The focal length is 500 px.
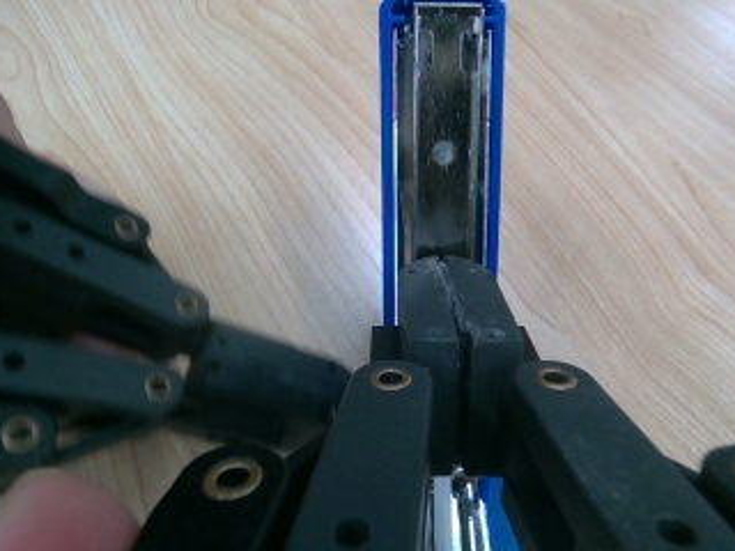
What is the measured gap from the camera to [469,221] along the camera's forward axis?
111mm

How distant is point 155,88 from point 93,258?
6.07 inches

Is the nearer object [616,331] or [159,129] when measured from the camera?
[616,331]

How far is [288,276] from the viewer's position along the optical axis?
7.17 inches

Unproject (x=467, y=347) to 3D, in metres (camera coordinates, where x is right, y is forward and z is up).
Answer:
(0.016, 0.078, -0.011)

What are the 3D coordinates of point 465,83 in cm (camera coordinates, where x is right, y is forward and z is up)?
(2.1, 10.4, 4.1)

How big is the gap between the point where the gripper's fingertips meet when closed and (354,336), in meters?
0.06

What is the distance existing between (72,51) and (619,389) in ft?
0.91

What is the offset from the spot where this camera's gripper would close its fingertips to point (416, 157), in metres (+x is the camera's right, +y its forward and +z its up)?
(-0.006, -0.001, 0.035)

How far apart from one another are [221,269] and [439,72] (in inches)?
4.43

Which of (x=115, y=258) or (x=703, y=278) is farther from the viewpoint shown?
(x=703, y=278)

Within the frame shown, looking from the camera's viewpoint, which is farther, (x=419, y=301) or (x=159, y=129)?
(x=159, y=129)

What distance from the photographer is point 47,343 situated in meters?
0.09

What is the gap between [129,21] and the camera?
25.6 centimetres

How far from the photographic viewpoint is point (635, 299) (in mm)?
171

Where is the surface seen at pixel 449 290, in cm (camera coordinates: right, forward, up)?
(1.5, 9.2, -0.3)

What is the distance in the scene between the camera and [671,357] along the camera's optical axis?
16.0 cm

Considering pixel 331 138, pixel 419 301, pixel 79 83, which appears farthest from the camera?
pixel 79 83

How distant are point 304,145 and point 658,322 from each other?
15.3 cm

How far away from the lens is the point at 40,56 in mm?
245

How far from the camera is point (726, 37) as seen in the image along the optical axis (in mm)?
239

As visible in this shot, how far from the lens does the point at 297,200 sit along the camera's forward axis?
19.8 centimetres

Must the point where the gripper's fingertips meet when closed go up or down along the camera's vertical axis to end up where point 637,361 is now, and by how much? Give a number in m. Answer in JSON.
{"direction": "down", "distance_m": 0.020}

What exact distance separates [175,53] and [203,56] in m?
0.01

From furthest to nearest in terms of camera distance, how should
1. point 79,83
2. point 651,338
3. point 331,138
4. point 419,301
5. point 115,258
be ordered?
point 79,83, point 331,138, point 651,338, point 115,258, point 419,301

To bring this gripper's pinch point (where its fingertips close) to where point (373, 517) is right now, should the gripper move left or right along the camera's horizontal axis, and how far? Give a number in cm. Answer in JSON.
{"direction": "left", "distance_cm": 1.6}

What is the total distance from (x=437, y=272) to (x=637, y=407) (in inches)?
3.95
